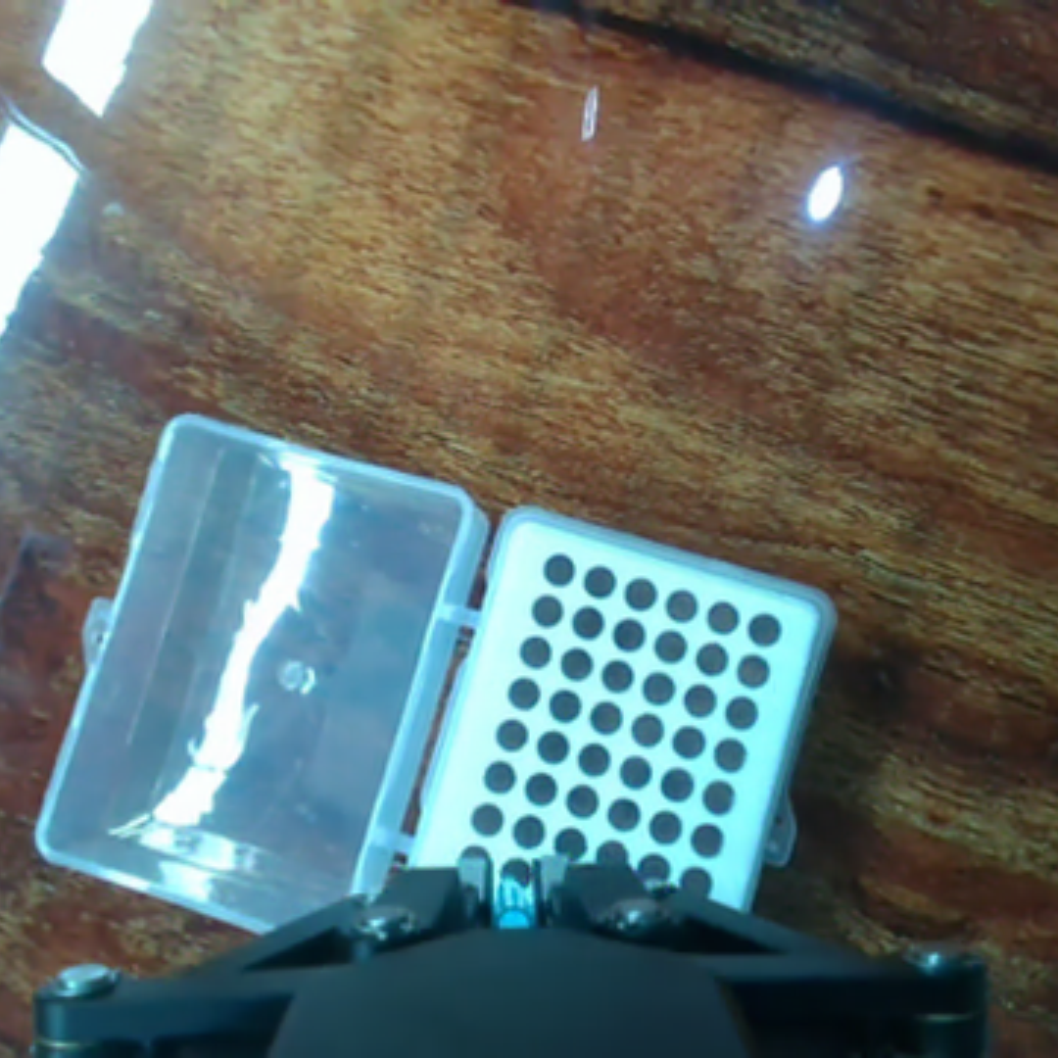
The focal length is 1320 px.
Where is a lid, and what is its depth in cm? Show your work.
Location: (263, 692)
Opposite edges: (197, 908), (338, 459)
Size in the image = sqrt((338 - 197)^2 + (908 - 459)^2) = 471 px
True size: about 13.0 cm
Depth = focal length * true size / size in the image = 1320 * 13.0 / 471 = 36.4 cm
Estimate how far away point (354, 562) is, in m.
0.379
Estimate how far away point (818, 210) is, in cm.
38.9
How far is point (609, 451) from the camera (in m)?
0.385
